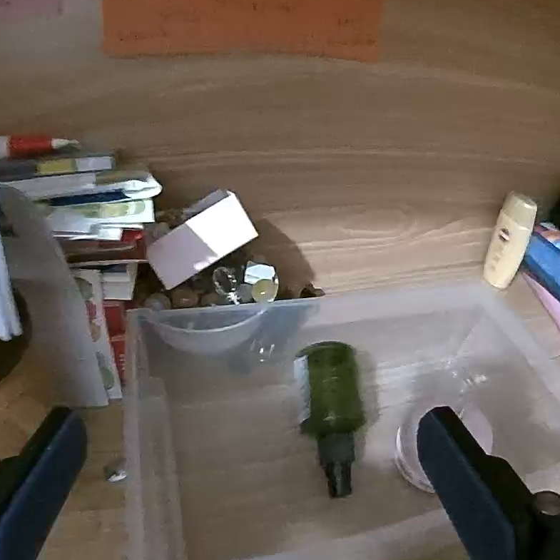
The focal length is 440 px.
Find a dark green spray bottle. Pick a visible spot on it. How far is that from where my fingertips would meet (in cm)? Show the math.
Where the fingertips would meet: at (250, 406), depth ≈ 13.1 cm
Dark green spray bottle: at (330, 401), depth ≈ 25.0 cm
Ahead = object depth − fingertip depth = 25.0 − 13.1 = 11.9 cm
Right of the fingertips ≈ 4.7 cm
Down from the fingertips ≈ 2.9 cm
Total distance = √(ahead² + right² + down²) = √(11.9² + 4.7² + 2.9²) = 13.1 cm
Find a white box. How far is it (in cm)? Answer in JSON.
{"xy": [202, 236], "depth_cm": 28.1}
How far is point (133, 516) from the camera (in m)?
0.151
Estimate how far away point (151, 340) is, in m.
0.265
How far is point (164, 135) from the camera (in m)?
0.304
